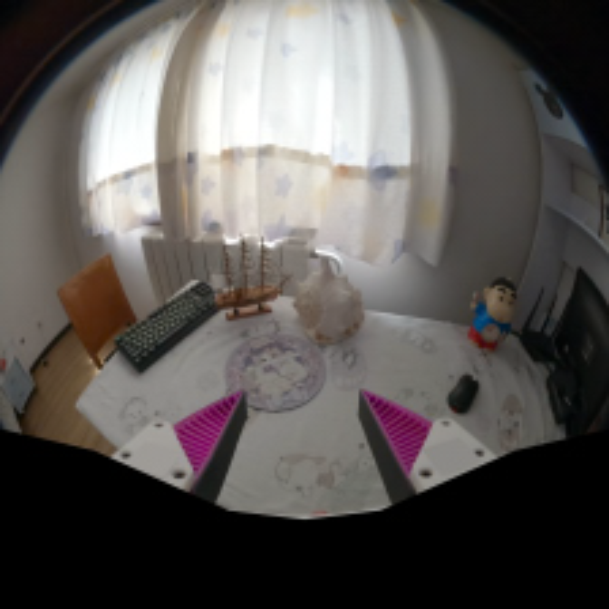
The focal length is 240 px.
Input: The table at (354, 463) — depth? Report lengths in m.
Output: 0.337
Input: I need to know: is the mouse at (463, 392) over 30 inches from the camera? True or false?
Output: false
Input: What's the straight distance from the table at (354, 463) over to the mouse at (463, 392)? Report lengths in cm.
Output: 29.8
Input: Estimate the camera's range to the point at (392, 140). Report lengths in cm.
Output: 54.4
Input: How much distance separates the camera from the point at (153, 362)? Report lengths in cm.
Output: 47.4
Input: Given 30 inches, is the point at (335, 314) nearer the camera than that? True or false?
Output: true
